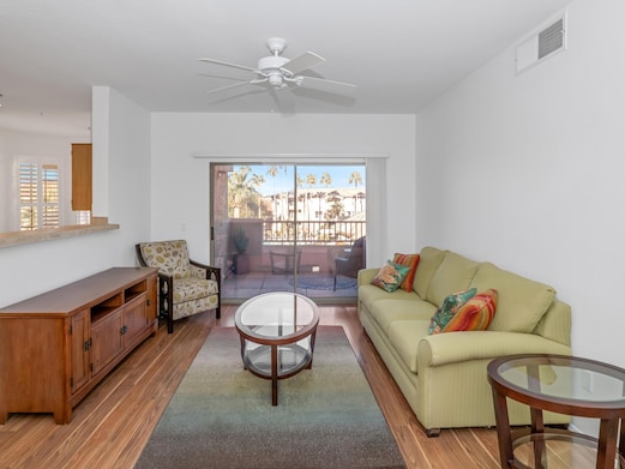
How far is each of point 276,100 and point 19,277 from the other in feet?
10.3

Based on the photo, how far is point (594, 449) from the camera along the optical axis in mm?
2185

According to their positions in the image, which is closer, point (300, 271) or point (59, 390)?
point (59, 390)

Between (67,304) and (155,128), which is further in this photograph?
(155,128)

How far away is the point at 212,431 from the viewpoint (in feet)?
8.39

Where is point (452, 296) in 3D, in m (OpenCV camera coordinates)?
(0.98, 0.44, 3.00)

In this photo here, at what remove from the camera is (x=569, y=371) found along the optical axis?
2142 mm

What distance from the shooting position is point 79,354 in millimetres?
2745

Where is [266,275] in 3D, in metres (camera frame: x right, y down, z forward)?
(-0.65, 0.58, 5.95)

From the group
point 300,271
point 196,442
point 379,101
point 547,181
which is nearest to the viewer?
point 196,442

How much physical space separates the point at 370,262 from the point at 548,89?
3353 millimetres

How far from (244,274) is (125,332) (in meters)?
2.49

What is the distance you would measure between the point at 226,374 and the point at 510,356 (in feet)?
7.06

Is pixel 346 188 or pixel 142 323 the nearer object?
pixel 142 323

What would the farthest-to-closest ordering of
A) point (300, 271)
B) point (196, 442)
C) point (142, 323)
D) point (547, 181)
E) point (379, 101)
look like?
point (300, 271)
point (379, 101)
point (142, 323)
point (547, 181)
point (196, 442)

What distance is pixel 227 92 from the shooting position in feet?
14.8

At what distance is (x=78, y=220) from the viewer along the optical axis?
7.60m

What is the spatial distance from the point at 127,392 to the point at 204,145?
3.41 metres

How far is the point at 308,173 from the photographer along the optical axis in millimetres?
5854

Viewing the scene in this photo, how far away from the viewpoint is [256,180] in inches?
229

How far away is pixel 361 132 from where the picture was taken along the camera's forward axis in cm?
569

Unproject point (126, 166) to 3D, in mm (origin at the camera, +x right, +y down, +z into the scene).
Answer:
(-2134, -785, 4734)

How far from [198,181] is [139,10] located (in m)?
3.13
